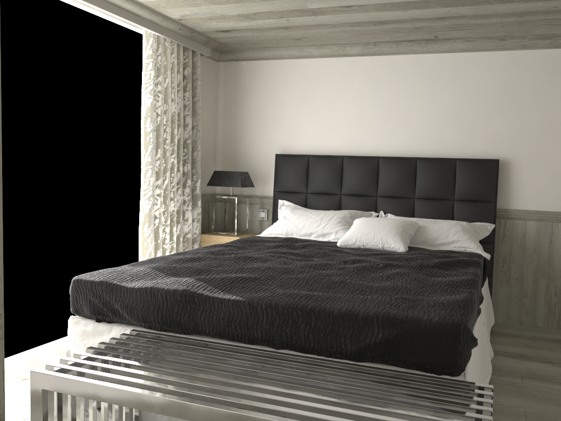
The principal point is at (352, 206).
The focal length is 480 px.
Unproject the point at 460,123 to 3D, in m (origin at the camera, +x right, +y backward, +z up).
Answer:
(1.10, -4.86, 0.85)

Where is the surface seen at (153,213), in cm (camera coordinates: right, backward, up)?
(-189, -455, -6)

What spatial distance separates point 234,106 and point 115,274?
3.23 meters

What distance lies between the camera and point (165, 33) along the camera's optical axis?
446 cm

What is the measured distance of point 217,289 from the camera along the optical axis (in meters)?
2.55

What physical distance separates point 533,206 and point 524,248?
0.42 metres

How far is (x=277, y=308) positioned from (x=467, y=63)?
3.49 m

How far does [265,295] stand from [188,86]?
3.24 m

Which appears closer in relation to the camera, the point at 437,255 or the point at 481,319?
the point at 481,319

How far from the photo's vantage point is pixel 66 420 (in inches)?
83.4

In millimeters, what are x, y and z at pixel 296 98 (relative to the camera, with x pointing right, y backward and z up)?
(-630, -5376, 1212)

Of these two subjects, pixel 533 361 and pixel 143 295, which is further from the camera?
pixel 533 361

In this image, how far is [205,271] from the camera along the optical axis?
299cm

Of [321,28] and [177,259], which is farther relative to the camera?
[321,28]

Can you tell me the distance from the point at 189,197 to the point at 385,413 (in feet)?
12.6

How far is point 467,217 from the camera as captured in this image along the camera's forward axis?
4.72 meters

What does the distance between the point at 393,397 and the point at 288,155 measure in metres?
3.80

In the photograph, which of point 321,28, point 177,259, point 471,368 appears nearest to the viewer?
point 471,368

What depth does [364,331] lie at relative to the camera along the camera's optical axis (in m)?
2.21

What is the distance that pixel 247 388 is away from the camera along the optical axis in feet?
6.30

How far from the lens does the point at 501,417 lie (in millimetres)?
2865

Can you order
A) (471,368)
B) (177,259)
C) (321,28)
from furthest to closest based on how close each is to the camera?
(321,28)
(177,259)
(471,368)

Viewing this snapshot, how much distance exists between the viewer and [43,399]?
1.97 meters
